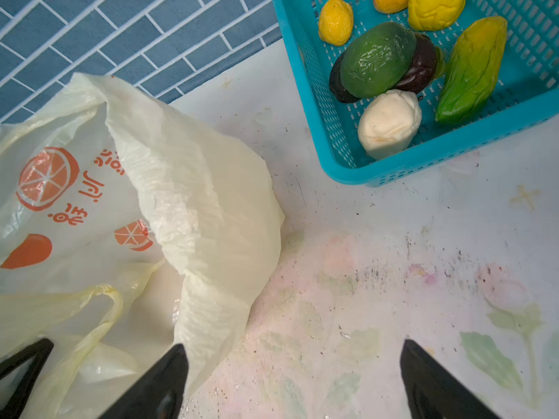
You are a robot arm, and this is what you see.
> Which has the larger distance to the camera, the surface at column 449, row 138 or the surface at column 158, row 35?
The surface at column 158, row 35.
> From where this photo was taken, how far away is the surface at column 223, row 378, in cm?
Roughly 30.1 cm.
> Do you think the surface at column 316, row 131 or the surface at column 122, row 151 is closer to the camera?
The surface at column 122, row 151.
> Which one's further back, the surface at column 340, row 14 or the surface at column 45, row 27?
The surface at column 45, row 27.
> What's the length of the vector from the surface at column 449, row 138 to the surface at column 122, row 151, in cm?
Roughly 25.1 cm.
